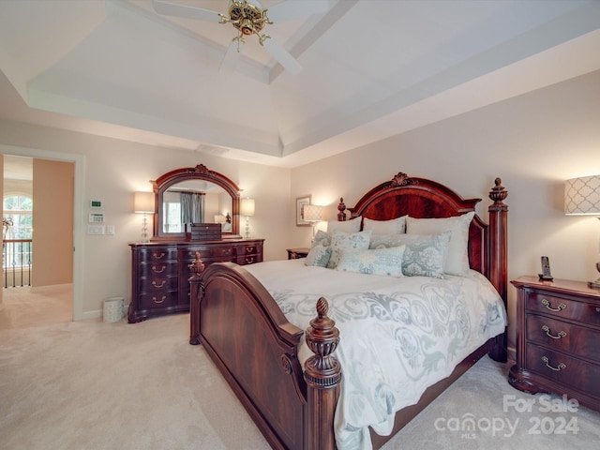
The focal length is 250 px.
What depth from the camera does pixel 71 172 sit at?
5.11 meters

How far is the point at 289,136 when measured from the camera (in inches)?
162

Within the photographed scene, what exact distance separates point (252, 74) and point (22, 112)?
2.56 metres

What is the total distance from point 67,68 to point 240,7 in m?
2.13

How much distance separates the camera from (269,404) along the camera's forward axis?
1.42 m

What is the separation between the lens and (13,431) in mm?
1504

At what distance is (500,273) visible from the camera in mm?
2355

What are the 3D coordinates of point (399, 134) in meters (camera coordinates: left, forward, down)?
(-1.29, 3.27, -1.16)

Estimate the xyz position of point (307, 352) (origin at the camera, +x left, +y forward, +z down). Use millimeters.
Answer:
(-36, 1136, 572)

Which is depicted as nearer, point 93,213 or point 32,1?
point 32,1

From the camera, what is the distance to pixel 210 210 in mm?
4215

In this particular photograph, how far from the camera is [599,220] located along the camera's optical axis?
76.1 inches

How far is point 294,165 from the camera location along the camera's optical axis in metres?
4.92

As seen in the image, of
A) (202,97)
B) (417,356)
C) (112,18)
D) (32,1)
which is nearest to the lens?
(417,356)

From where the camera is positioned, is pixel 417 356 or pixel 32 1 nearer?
pixel 417 356

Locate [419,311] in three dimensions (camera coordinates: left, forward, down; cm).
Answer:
(-70, 149, 51)

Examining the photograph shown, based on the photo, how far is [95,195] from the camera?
11.1 ft

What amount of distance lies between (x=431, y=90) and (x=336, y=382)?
2.54 m

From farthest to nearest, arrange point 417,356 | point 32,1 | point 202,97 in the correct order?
point 202,97
point 32,1
point 417,356

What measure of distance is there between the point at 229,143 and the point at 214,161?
2.02 ft

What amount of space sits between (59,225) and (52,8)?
4434 mm

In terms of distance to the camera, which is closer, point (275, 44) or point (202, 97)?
point (275, 44)

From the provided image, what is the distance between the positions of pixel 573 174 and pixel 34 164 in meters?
7.68
